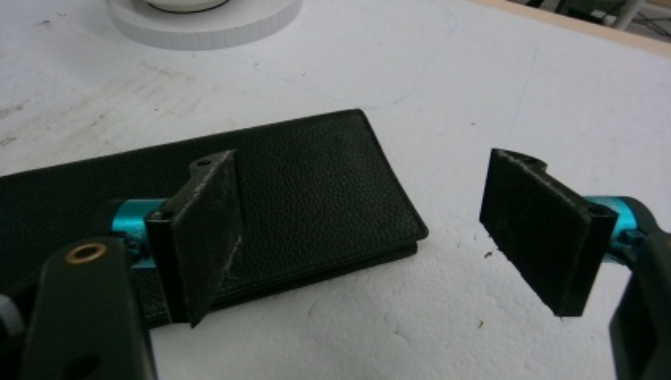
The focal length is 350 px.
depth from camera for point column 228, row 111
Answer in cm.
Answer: Approx. 22.3 cm.
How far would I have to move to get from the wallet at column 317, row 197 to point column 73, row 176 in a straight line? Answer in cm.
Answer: Approx. 12.1 cm.
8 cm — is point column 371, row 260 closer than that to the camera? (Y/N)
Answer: N.
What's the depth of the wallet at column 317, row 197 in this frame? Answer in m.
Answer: Approx. 0.167 m.
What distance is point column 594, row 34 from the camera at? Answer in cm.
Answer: Approx. 30.7 cm.
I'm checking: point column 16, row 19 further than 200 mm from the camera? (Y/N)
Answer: Y.
